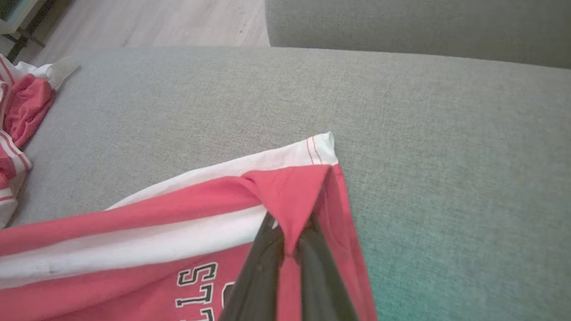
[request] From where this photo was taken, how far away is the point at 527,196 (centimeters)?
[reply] 11.1
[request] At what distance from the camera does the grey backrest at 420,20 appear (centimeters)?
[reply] 28.6
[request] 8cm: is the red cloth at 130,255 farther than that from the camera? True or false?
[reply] true
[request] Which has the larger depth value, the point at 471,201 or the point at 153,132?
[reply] point at 153,132
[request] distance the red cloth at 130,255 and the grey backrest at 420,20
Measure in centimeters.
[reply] 37.8
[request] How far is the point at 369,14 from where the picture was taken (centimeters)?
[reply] 30.8
